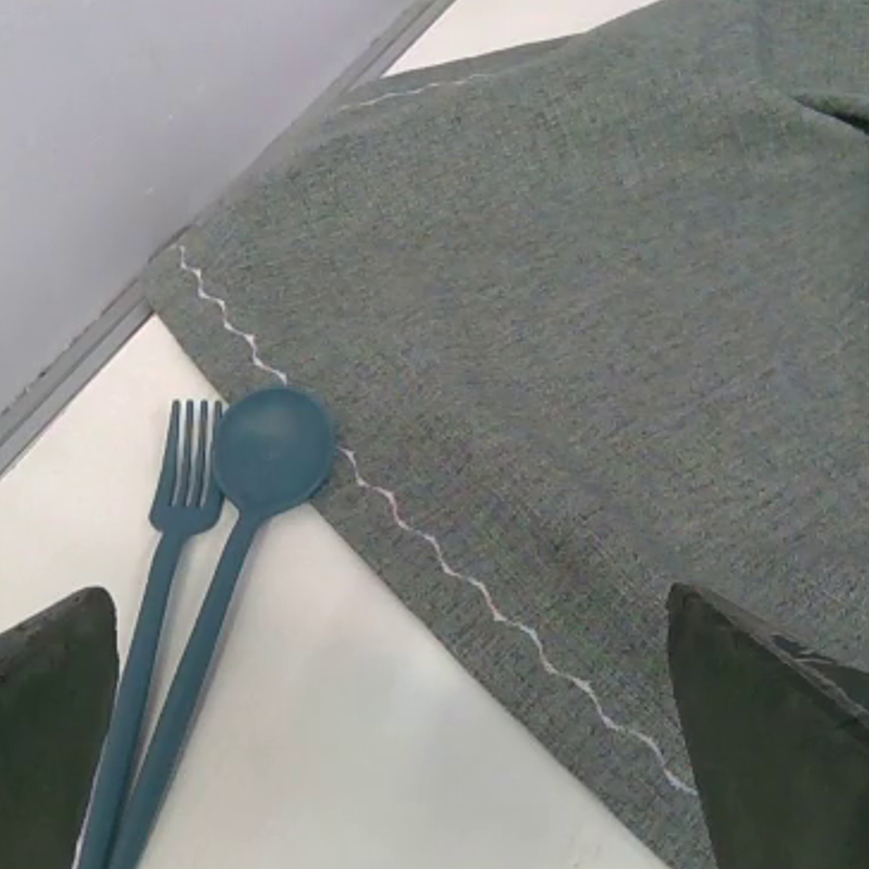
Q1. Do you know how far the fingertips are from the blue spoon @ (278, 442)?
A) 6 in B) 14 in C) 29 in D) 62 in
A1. A) 6 in

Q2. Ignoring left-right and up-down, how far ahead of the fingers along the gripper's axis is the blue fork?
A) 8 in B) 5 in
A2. B) 5 in

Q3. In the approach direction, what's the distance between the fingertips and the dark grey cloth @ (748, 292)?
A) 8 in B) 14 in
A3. A) 8 in

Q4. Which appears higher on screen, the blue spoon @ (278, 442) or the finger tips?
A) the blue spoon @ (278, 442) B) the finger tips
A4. A) the blue spoon @ (278, 442)

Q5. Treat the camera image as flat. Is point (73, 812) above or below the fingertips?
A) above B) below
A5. B) below

